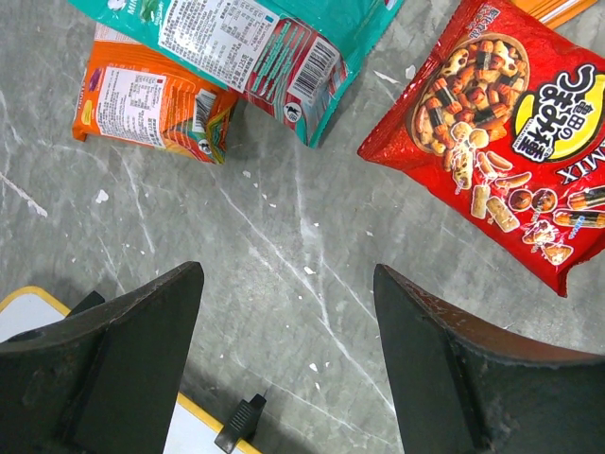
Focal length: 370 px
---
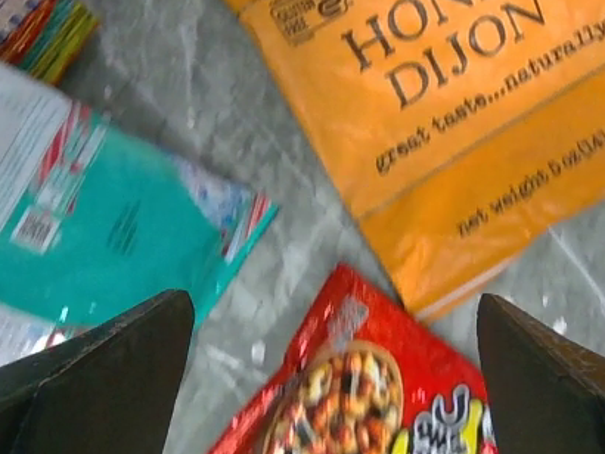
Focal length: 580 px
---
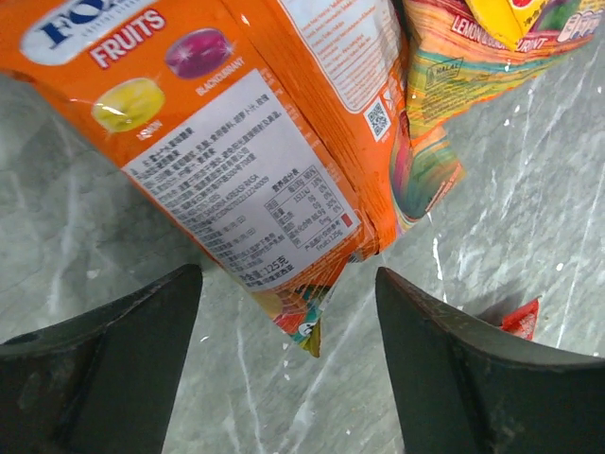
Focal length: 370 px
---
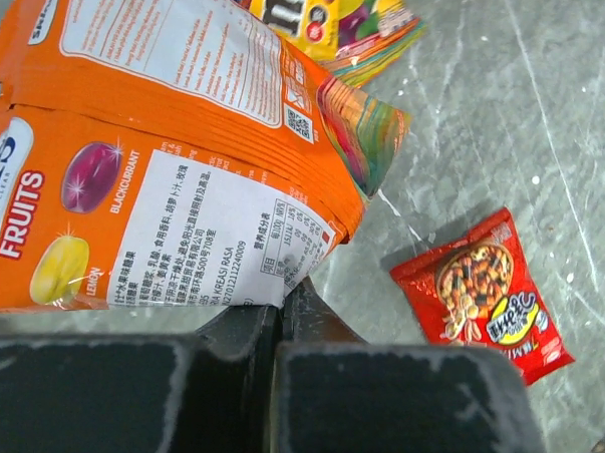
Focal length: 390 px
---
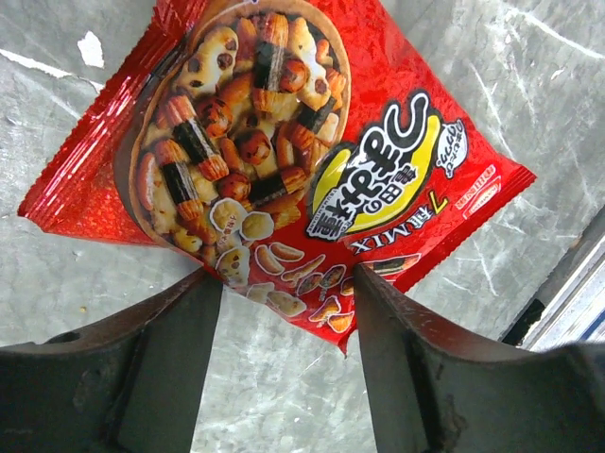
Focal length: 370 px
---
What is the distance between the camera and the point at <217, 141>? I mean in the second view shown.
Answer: about 25.8 cm
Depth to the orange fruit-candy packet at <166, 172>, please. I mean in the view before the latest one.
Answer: about 9.4 cm
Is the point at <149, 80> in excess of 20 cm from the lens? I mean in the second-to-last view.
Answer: nope
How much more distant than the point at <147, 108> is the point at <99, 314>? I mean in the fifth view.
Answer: about 5.5 cm
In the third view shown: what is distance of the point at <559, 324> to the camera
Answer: about 31.8 cm
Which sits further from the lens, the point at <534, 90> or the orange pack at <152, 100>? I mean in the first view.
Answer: the orange pack at <152, 100>
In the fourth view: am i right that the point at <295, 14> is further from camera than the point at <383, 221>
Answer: nope
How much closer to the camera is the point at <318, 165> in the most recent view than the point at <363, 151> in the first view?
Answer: 12.4 cm
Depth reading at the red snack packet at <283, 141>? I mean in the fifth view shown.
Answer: about 9.9 cm
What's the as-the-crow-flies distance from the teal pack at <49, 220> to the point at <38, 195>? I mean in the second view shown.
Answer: about 1.0 cm
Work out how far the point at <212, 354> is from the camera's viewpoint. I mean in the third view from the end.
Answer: about 17.0 cm
